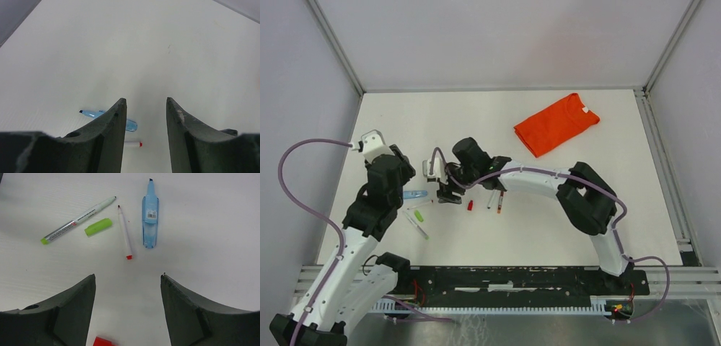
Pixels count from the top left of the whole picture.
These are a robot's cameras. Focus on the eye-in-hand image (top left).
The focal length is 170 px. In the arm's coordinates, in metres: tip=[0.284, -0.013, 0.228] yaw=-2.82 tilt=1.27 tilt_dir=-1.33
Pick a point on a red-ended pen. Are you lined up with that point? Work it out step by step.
Red-ended pen: pixel (132, 144)
Spot straight below the gripper: (122, 127)
Error right in the picture ≈ 0.023 m
Error up in the picture ≈ -0.033 m
Picture right, in the arm's axes = (cos(yaw), sin(yaw)) = (cos(-2.82), sin(-2.82)) = (-0.949, -0.316)
Picture up, in the arm's axes = (-sin(yaw), cos(yaw)) = (0.316, -0.949)
Move = error right × picture right + error up × picture up = 0.023 × (-0.949, -0.316) + (-0.033) × (0.316, -0.949) = (-0.032, 0.024) m
Goal = tip + move = (0.284, -0.013) + (-0.032, 0.024) = (0.252, 0.011) m
Length of the move = √((-0.032)² + 0.024²) = 0.040 m
Lined up (within 0.02 m)? 0.040 ≥ 0.02, so no
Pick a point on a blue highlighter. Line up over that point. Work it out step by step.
Blue highlighter: pixel (131, 125)
Spot straight below the gripper: (122, 127)
Error right in the picture ≈ 0.018 m
Error up in the picture ≈ 0.003 m
Picture right, in the arm's axes = (cos(yaw), sin(yaw)) = (cos(-2.82), sin(-2.82)) = (-0.949, -0.316)
Picture up, in the arm's axes = (-sin(yaw), cos(yaw)) = (0.316, -0.949)
Move = error right × picture right + error up × picture up = 0.018 × (-0.949, -0.316) + 0.003 × (0.316, -0.949) = (-0.016, -0.009) m
Goal = tip + move = (0.284, -0.013) + (-0.016, -0.009) = (0.268, -0.022) m
Length of the move = √((-0.016)² + (-0.009)²) = 0.018 m
Lined up to begin with (within 0.02 m)? 0.018 < 0.02, so yes
